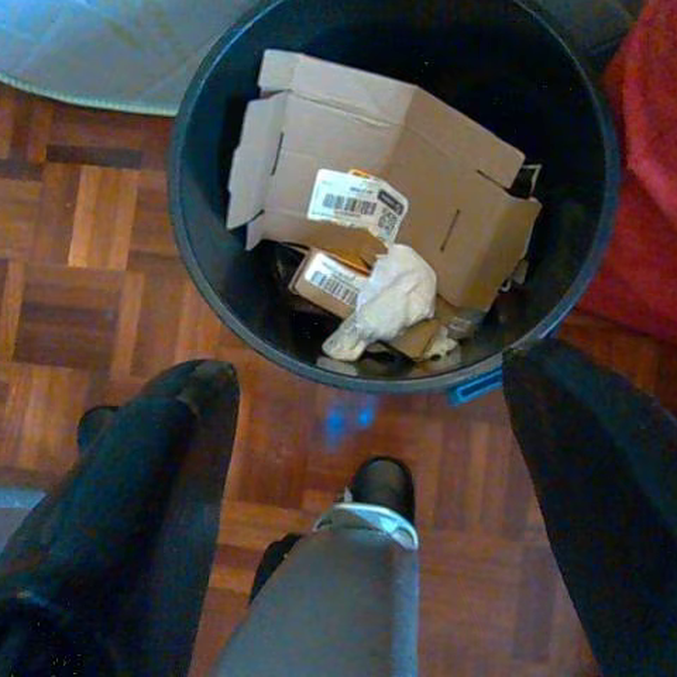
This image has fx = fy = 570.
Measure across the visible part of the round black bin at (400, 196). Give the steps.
Real size ≈ 28.9 cm
Edges: (171, 196), (615, 196)
Apparent size = 615 − 171 = 444 px
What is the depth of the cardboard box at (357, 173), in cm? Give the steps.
Real size ≈ 22.6 cm
Edges: (241, 141), (531, 222)
Apparent size = √((531 − 241)² + (222 − 141)²) = 301 px
Depth = focal length × real size / apparent size = 570 × 22.6 / 301 = 42.8 cm
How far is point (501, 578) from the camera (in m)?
0.634
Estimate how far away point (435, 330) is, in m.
0.485
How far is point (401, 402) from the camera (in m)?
0.656
